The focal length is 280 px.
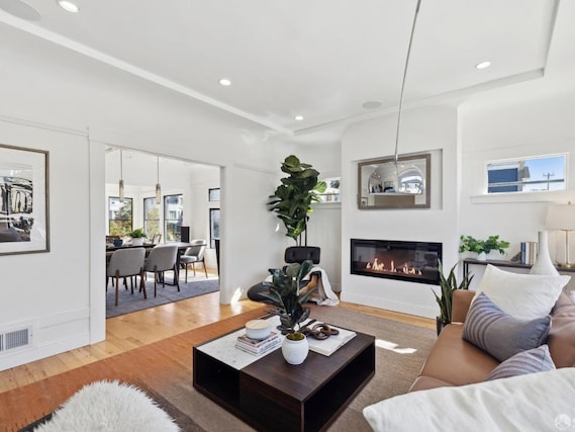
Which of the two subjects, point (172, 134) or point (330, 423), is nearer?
point (330, 423)

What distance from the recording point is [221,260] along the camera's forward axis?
4501 millimetres

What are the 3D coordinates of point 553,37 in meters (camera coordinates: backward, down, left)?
(-2.19, -1.43, -2.14)

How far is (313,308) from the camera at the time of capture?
4136mm

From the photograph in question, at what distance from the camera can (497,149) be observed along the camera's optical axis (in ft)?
11.9

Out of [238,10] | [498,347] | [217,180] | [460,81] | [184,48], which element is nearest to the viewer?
[498,347]

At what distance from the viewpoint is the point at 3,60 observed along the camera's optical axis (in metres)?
2.57

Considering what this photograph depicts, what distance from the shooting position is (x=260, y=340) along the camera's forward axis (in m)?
2.06

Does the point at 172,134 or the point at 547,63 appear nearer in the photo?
the point at 547,63

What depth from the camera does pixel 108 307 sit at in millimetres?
4303

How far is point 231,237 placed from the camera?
14.8 feet

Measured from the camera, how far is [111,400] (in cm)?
107

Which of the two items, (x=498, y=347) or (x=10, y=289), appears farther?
(x=10, y=289)

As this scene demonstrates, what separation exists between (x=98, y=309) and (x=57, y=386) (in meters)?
0.91

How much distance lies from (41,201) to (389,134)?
4106 millimetres

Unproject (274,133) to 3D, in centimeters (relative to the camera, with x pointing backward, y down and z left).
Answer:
(-487, -142, 22)

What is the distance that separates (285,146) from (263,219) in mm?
1491

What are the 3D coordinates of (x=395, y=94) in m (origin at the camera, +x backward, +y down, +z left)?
(-3.37, -1.46, -1.31)

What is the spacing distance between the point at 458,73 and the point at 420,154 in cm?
111

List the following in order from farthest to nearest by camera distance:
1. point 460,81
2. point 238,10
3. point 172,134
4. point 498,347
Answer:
1. point 172,134
2. point 460,81
3. point 238,10
4. point 498,347

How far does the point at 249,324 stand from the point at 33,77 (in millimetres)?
2995

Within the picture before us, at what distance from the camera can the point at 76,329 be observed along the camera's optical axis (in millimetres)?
2975

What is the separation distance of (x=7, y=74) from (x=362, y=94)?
346cm
